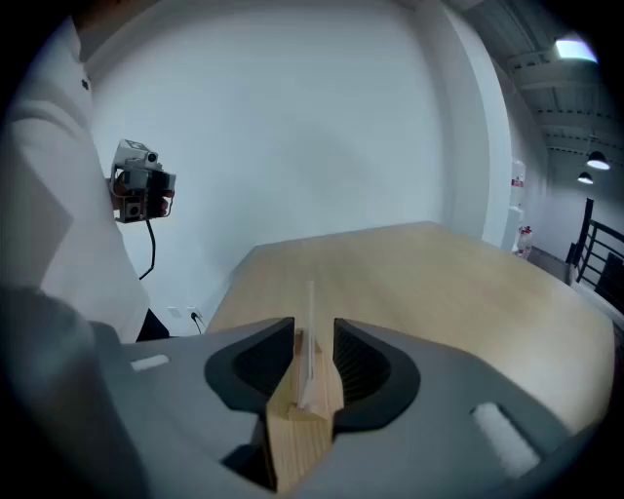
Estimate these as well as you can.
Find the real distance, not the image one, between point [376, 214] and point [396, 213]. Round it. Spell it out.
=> Twelve centimetres
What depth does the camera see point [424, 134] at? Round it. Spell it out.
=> Fifty-six centimetres
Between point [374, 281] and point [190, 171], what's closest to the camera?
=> Point [374, 281]
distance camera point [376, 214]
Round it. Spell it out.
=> Sixty-nine centimetres
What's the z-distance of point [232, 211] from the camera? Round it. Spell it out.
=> Sixty-one centimetres
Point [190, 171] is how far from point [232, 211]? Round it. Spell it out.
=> Twenty-nine centimetres
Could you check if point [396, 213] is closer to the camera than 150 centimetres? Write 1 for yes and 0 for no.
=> 1
